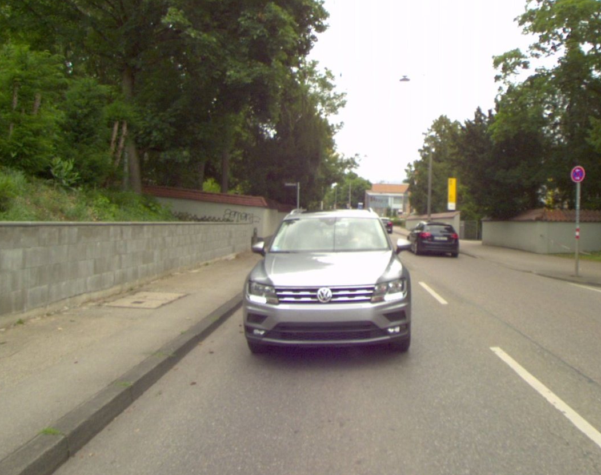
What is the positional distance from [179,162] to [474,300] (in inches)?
484

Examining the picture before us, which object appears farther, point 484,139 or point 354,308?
point 484,139

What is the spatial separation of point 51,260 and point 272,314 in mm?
3498

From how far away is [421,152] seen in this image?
205 ft

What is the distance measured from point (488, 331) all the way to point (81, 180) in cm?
1017

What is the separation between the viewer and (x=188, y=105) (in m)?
18.0

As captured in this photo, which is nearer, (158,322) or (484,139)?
(158,322)

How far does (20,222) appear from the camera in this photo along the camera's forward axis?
28.2 ft

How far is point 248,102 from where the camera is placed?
60.7 feet

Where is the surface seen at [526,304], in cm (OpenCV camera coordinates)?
(427, 124, 939)

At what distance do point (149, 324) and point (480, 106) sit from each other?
23.7m

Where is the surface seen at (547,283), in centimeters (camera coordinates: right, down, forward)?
(652, 120, 1309)

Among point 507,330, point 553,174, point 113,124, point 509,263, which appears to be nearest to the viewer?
point 507,330

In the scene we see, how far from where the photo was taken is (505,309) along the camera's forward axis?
8785 mm

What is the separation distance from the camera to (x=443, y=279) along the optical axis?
1307cm

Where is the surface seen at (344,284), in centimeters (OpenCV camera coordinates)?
(48, 48, 527)

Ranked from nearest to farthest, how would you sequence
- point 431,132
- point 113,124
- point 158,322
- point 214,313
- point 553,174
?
point 158,322, point 214,313, point 113,124, point 553,174, point 431,132

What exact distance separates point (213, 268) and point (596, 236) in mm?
17062

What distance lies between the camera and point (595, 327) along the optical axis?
739 centimetres

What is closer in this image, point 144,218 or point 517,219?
point 144,218

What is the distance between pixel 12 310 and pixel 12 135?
576 centimetres

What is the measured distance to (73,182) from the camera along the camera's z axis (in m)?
12.8

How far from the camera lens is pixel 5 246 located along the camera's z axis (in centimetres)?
633
